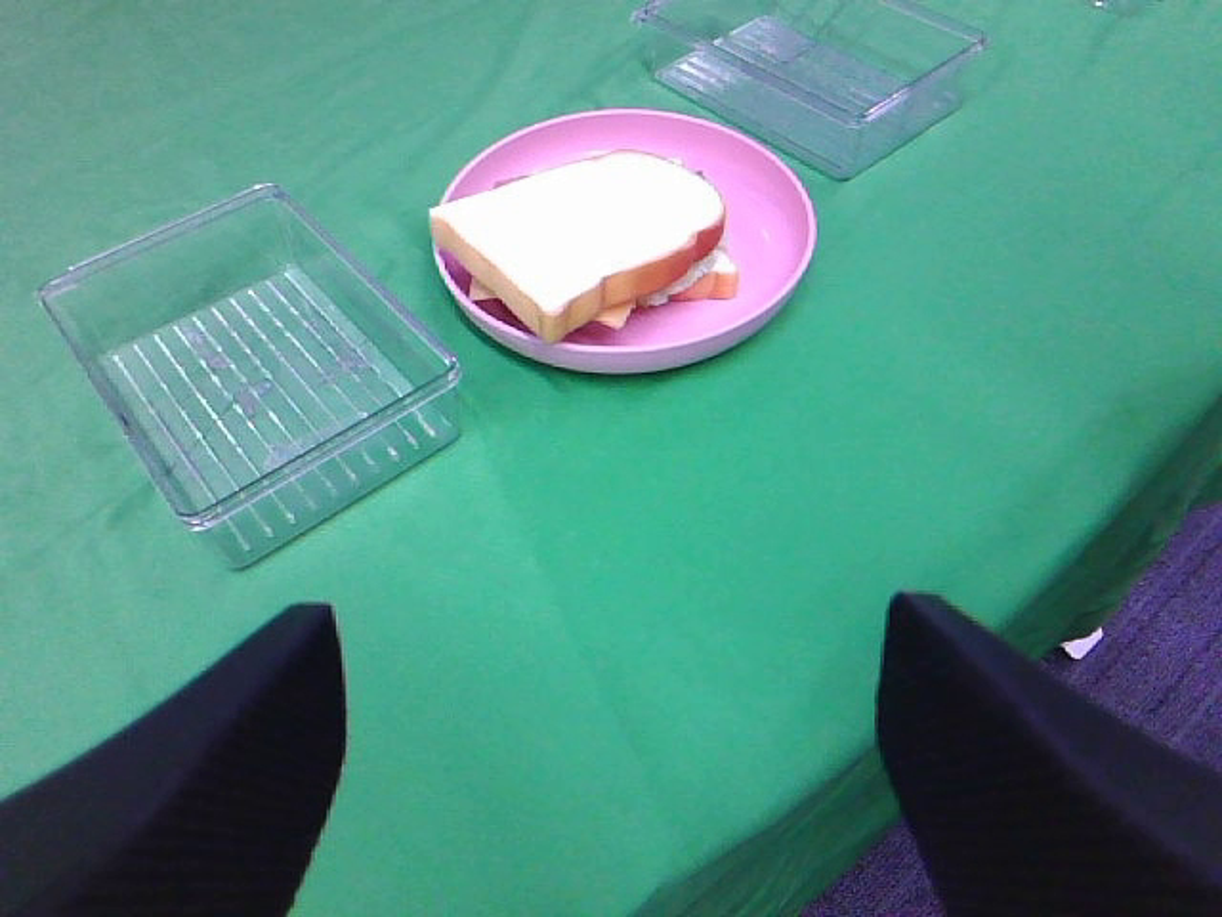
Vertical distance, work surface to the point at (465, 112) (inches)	0.0
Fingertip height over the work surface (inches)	9.7
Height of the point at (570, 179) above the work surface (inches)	1.8
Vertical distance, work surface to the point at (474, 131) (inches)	0.0
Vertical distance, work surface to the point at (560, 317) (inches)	2.0
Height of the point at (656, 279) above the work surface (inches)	1.6
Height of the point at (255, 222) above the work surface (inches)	1.3
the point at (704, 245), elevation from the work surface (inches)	1.6
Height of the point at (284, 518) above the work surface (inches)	0.8
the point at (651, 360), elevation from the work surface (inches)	0.7
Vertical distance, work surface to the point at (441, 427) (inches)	0.7
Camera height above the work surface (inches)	14.2
